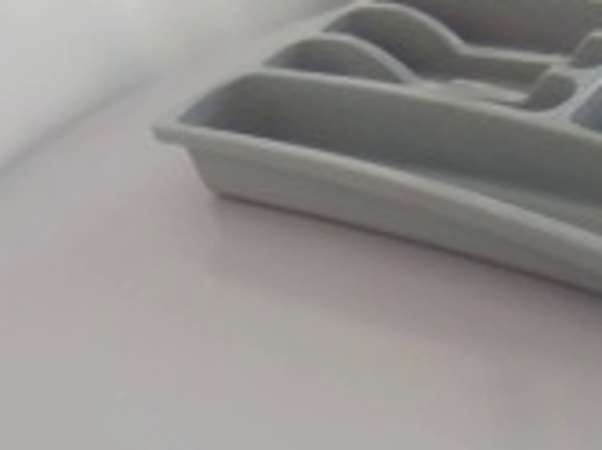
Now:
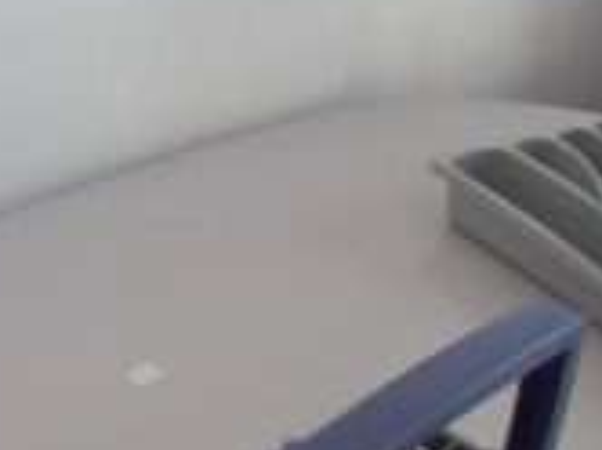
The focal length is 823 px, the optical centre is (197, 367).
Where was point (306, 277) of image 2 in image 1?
[38, 341]
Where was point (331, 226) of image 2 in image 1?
[74, 260]
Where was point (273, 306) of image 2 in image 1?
out of view
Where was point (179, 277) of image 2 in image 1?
out of view
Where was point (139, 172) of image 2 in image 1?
out of view
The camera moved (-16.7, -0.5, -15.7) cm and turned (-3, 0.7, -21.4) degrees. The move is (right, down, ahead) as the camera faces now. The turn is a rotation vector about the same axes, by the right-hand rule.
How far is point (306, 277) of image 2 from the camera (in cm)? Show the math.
Match in image 1: (38, 341)
Lens distortion: small
With the camera's turn undone = (38, 341) rotated by (3, -0.7, 21.4) degrees = (56, 240)
Parallax in x = 56 - 306 = -250 px
Pixels from centre = 56 - 197 = -141 px
Depth = (focal length * move right - pixels from centre * move ahead) / parallax = (823 * (-16.7) - (-141) * (-15.7)) / (-250) = (-13744.1 - 2213.7) / (-250) = -15957.8 / (-250) = 63.8 cm
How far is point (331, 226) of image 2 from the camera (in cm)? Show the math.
Match in image 1: (74, 260)
Lens distortion: small
With the camera's turn undone = (74, 260) rotated by (3, -0.7, 21.4) degrees = (119, 177)
Parallax in x = 119 - 331 = -212 px
Pixels from centre = 119 - 197 = -78 px
Depth = (focal length * move right - pixels from centre * move ahead) / parallax = (823 * (-16.7) - (-78) * (-15.7)) / (-212) = (-13744.1 - 1224.6) / (-212) = -14968.7 / (-212) = 70.6 cm
